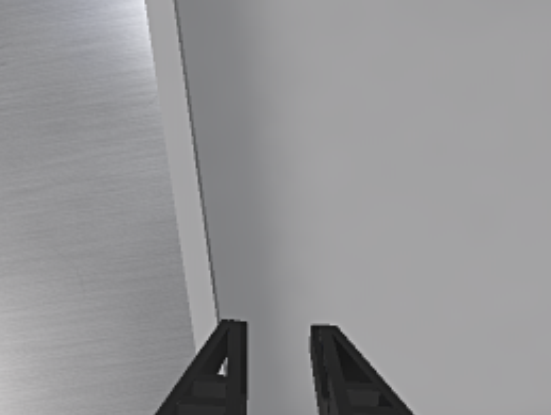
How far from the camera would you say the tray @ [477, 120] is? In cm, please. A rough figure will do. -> ~20 centimeters
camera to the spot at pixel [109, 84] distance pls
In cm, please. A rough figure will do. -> ~19 centimeters
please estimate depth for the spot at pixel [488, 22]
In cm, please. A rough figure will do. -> ~19 centimeters
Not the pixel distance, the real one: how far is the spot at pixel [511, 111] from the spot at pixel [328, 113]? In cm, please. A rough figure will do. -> ~4 centimeters
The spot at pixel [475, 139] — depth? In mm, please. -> ~201 millimeters
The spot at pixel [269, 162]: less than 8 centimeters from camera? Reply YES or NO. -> NO
